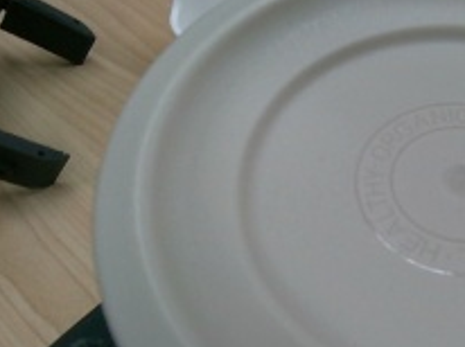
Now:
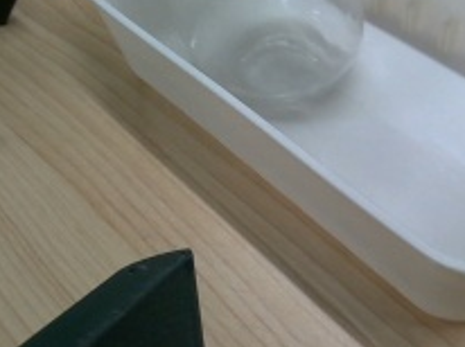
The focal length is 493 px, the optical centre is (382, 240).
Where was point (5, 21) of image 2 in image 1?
[82, 61]
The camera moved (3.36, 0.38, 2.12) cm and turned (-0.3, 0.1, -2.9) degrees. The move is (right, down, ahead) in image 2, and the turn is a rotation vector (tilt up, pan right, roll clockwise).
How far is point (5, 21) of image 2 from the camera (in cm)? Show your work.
In image 1: (82, 61)
Lens distortion: small
Corrected for the turn = (82, 61) rotated by (0.3, -0.1, 2.9) degrees = (90, 43)
Parallax in x = 90 - 5 = 85 px
Pixels from centre = 90 - 382 = -292 px
Depth = (focal length * move right - pixels from centre * move ahead) / parallax = (493 * 3.36 - (-292) * 2.12) / 85 = (1656.48 - (-619.04)) / 85 = 2275.52 / 85 = 26.8 cm
